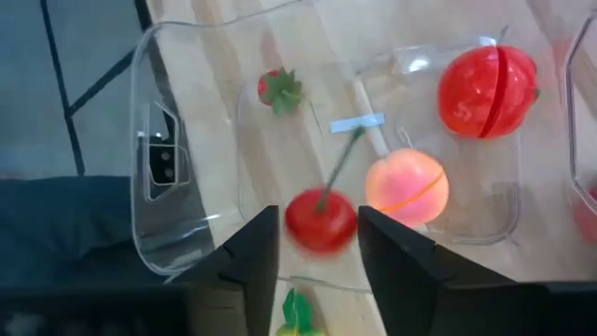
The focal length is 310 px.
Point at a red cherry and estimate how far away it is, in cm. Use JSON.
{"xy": [319, 221], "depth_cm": 9.8}
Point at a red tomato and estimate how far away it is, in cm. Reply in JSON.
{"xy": [487, 90], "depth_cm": 16.1}
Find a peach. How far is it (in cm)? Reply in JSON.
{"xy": [408, 189], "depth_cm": 18.8}
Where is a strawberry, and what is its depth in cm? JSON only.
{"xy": [281, 89], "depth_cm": 25.7}
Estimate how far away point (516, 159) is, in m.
0.200
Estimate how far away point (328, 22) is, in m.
0.262
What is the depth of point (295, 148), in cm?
27.5
